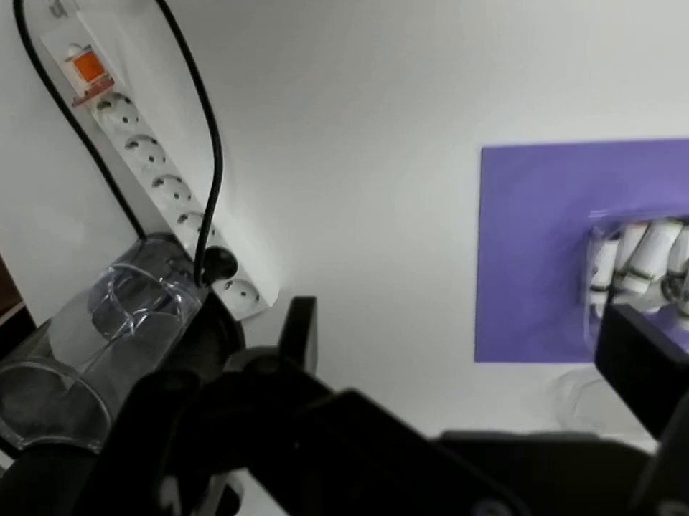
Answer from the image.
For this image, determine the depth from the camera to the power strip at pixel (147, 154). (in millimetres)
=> 510
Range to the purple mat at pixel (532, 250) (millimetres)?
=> 540
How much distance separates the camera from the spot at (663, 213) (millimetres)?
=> 505
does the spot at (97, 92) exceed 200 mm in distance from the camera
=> yep
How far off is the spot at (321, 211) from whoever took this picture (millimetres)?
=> 549
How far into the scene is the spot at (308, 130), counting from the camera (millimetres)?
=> 512
